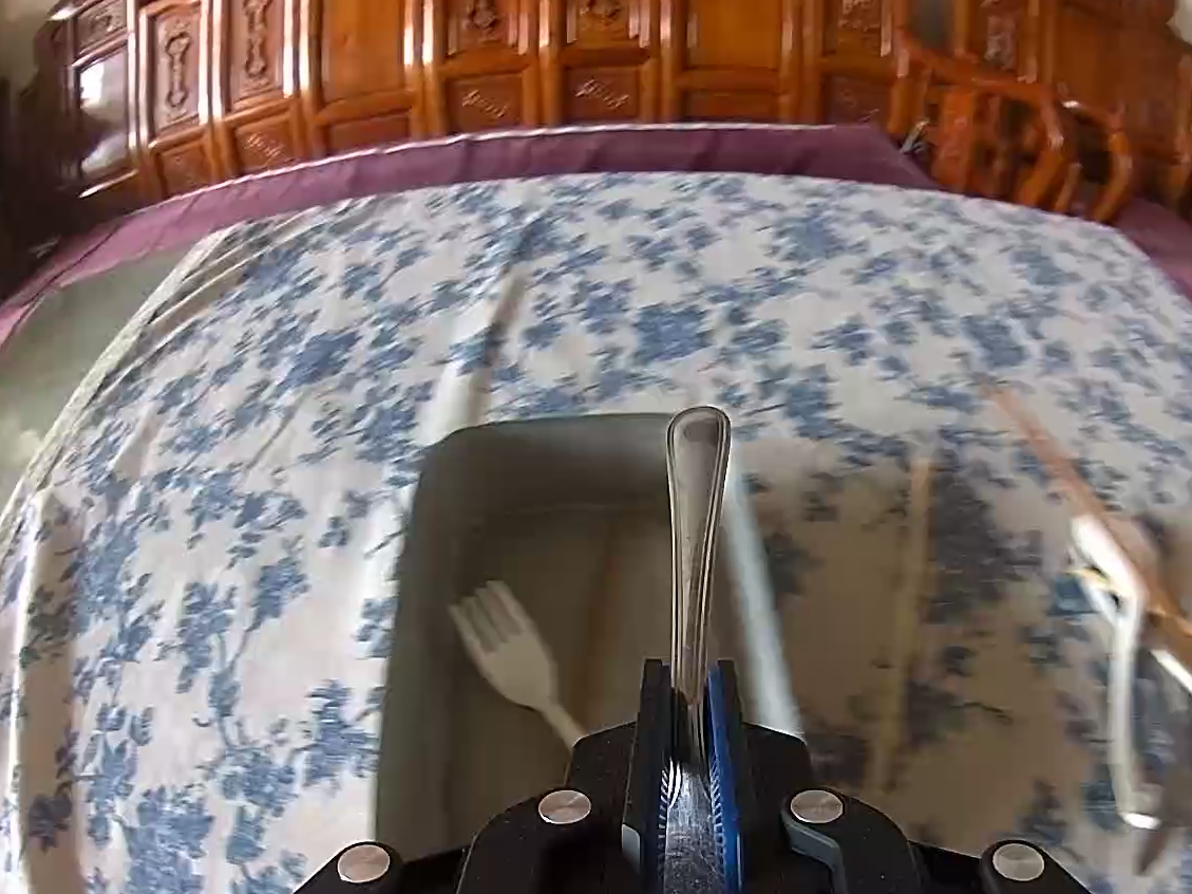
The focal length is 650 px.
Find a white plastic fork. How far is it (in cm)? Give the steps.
Position in the image: (506, 646)
Endpoints: (473, 591), (559, 737)
Apparent size = √((559 - 473)² + (737 - 591)²) = 169 px
Real size ≈ 6.2 cm
Depth = focal length · real size / apparent size = 650 · 6.2 / 169 = 23.8 cm
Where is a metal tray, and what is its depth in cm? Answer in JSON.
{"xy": [546, 507], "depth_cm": 28.3}
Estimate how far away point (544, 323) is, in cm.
38.6
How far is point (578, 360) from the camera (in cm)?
36.3
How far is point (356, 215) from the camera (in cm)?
49.9
